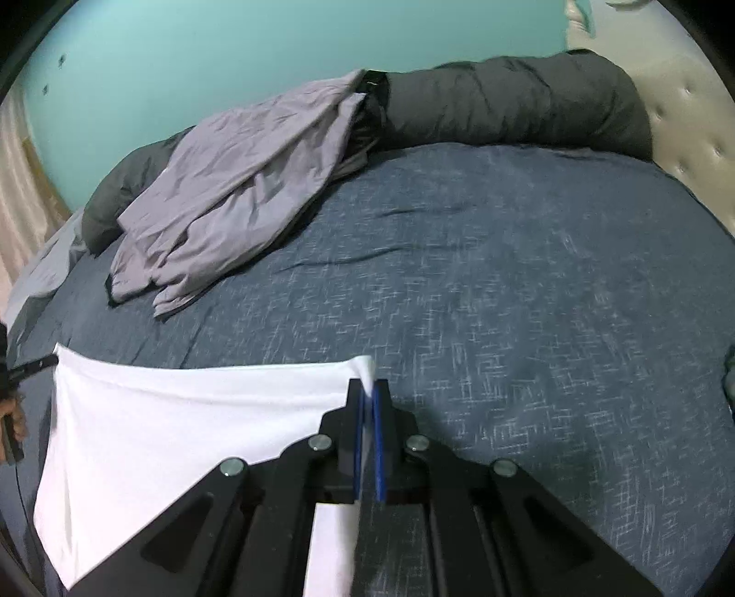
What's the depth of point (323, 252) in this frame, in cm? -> 31.7 centimetres
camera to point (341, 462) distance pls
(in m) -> 0.075 metres
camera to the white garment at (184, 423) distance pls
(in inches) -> 7.3 inches
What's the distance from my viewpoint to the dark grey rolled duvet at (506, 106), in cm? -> 39.4 centimetres
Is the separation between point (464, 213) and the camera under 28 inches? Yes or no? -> Yes
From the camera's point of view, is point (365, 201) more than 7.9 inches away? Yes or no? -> Yes
